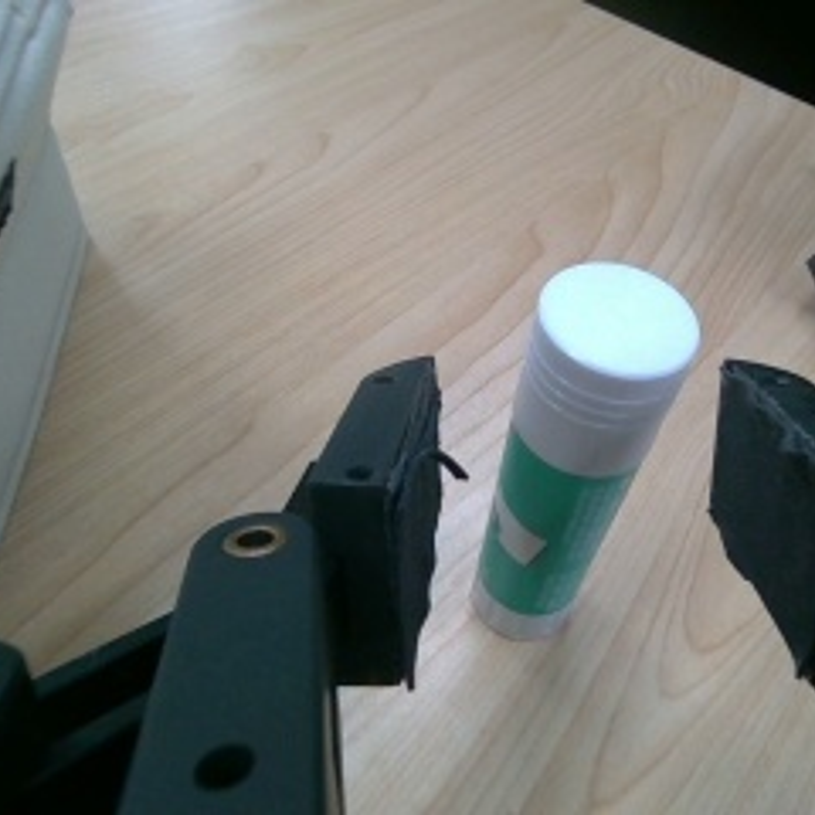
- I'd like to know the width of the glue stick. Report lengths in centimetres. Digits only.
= 2.2
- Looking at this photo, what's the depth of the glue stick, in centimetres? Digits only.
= 12.0
